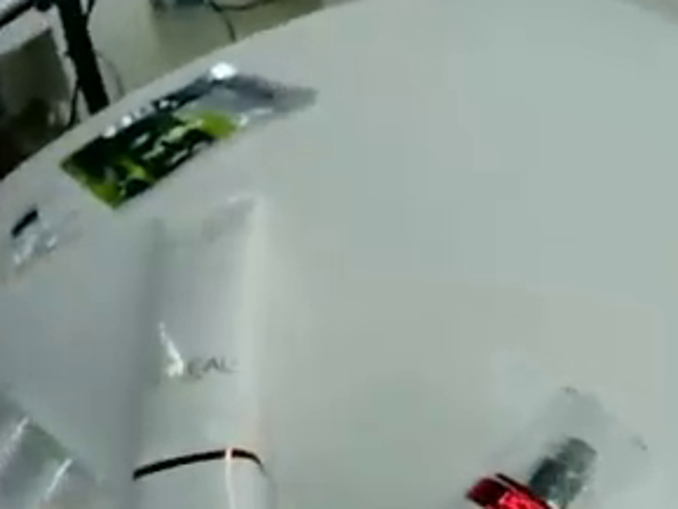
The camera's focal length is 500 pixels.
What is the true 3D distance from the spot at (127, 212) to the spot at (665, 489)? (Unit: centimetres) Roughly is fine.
About 29 centimetres
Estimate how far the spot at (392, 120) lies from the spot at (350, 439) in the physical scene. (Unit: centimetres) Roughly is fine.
About 22 centimetres
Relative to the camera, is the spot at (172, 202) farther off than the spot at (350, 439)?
Yes
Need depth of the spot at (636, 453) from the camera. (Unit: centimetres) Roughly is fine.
About 15 centimetres
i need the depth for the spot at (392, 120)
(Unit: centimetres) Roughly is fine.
About 32 centimetres
